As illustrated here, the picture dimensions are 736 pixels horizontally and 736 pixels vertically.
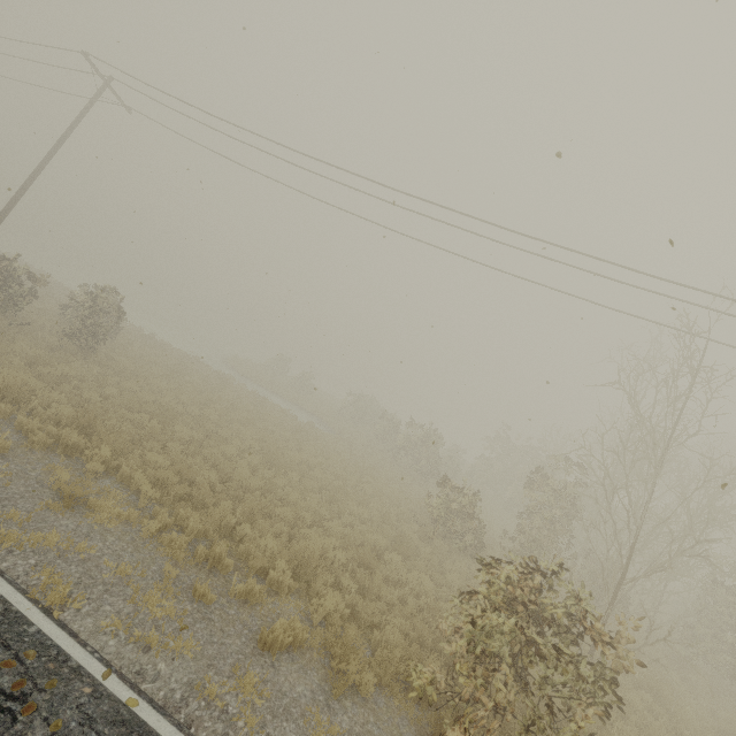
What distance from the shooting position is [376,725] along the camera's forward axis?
18.6 ft

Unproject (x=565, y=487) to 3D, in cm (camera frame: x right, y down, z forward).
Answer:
(775, 468, 1447)

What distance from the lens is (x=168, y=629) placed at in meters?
5.57

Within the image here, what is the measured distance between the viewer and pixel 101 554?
6324 millimetres

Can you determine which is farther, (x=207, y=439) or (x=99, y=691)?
(x=207, y=439)

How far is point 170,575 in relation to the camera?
6.25 metres

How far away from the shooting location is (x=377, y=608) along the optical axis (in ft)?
28.2

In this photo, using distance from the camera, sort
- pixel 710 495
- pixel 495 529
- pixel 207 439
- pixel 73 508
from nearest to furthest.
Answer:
pixel 73 508 < pixel 207 439 < pixel 710 495 < pixel 495 529

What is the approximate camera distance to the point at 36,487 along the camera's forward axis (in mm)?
7145

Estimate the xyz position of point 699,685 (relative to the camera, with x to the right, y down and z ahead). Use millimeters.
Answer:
(10826, 10376, 12008)

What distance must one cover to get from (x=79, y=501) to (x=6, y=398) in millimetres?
4566

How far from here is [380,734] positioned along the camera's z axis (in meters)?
5.55

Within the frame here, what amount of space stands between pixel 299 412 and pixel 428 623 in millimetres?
21348

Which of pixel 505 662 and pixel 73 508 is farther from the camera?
pixel 73 508

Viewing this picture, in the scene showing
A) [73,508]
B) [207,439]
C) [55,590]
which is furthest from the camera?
[207,439]

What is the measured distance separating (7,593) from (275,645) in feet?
12.4

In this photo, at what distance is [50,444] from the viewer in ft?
28.3

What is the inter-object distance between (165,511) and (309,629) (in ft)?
12.9

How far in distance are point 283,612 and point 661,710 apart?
10.7 metres

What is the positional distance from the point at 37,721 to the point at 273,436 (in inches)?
560

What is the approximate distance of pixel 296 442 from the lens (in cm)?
1803

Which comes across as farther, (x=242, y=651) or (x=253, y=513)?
(x=253, y=513)
